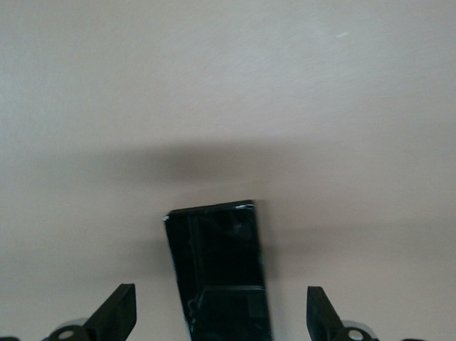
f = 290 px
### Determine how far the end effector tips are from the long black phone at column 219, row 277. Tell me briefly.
Looks like 2.5 inches.

